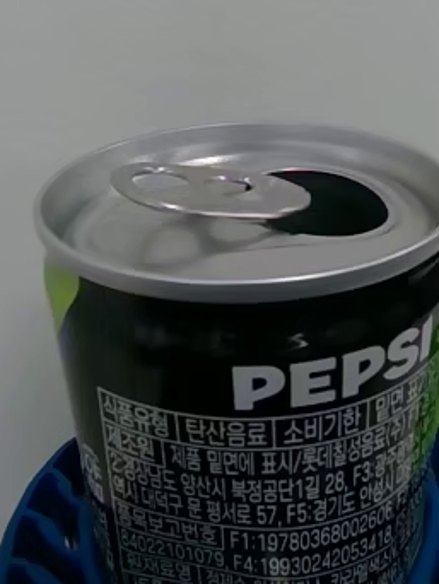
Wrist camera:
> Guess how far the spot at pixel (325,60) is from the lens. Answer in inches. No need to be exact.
8 in.
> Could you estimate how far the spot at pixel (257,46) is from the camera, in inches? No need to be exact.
8 in.
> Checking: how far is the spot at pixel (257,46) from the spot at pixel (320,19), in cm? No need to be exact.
2 cm.
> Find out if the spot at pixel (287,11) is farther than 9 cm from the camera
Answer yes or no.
Yes.
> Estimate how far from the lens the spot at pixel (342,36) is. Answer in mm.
211 mm.
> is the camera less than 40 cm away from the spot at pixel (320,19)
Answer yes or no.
Yes.
